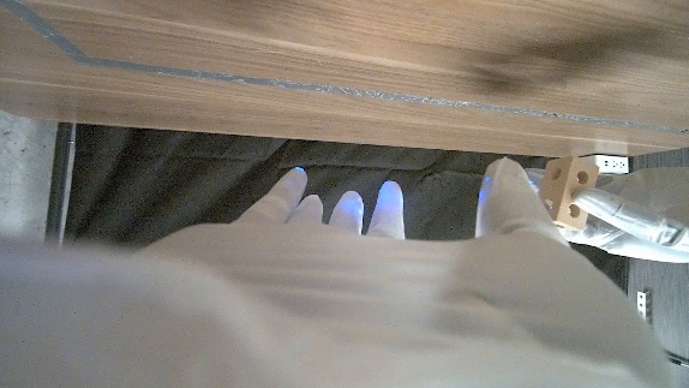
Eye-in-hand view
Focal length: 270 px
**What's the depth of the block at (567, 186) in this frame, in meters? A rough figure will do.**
0.25

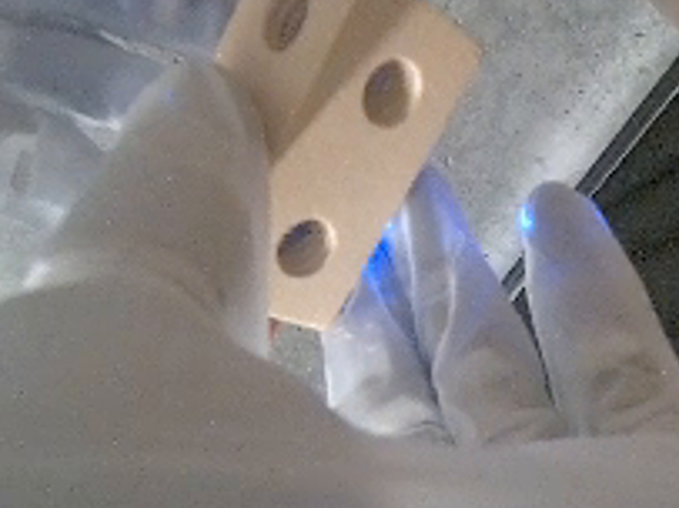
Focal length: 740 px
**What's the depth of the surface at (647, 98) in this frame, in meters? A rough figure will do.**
0.79

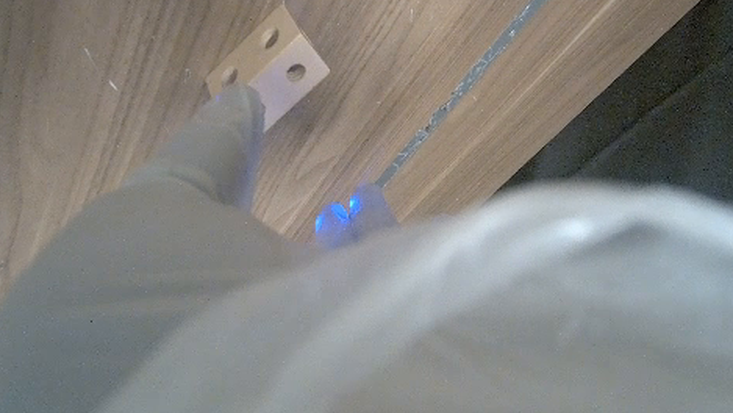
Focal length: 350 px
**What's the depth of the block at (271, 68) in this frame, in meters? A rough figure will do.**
0.18

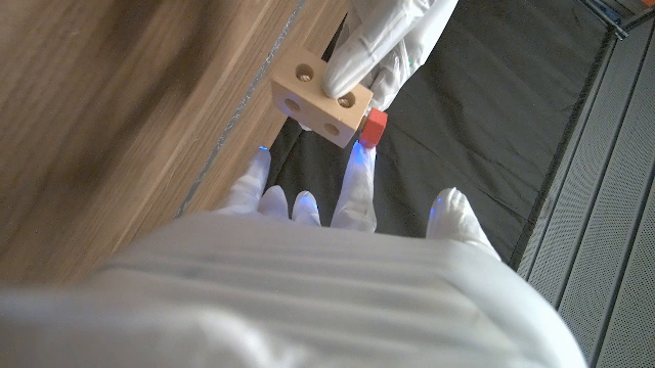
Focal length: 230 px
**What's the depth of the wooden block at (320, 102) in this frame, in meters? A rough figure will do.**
0.13

